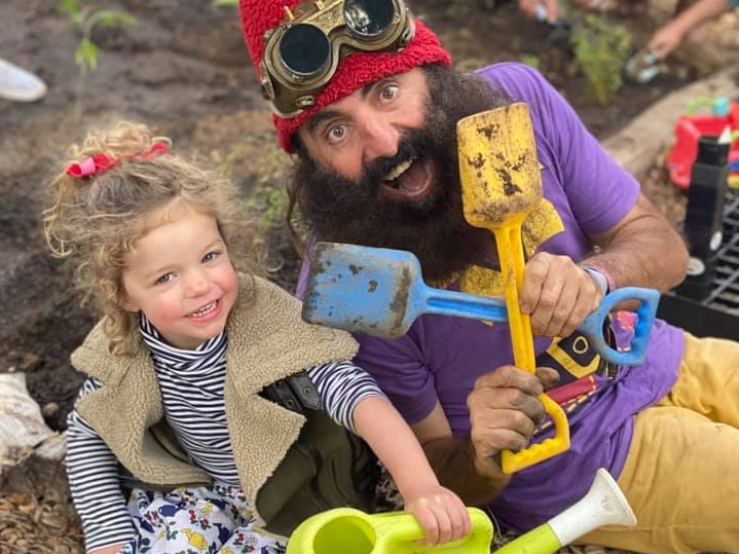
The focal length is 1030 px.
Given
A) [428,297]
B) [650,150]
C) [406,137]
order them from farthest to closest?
[650,150] → [406,137] → [428,297]

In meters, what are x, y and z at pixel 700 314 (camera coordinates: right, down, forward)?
(0.90, 0.10, 2.80)

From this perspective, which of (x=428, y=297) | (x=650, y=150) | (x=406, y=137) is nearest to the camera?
(x=428, y=297)

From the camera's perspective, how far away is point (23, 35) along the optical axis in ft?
15.5

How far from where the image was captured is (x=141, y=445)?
208cm

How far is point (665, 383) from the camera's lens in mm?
2188

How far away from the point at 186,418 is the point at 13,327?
100 centimetres

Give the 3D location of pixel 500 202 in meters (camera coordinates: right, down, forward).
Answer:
(0.19, -0.11, 1.53)

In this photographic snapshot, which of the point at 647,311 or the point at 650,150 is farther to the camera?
the point at 650,150

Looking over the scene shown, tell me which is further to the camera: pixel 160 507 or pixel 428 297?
pixel 160 507

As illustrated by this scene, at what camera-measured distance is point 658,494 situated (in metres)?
2.06

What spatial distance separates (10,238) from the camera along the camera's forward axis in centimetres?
321

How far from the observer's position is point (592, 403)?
6.86ft

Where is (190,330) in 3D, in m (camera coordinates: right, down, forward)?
(-0.33, 0.10, 1.93)

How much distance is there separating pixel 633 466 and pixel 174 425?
93 centimetres

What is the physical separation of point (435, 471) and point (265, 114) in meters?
2.37

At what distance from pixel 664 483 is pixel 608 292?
1.74 feet

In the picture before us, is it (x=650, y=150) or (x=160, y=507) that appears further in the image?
(x=650, y=150)

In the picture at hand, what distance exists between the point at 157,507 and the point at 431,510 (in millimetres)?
734

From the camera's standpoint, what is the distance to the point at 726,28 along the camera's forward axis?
15.8ft

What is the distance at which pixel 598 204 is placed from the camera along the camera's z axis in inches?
85.1

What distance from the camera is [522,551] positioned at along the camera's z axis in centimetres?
173

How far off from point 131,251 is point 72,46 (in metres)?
3.06
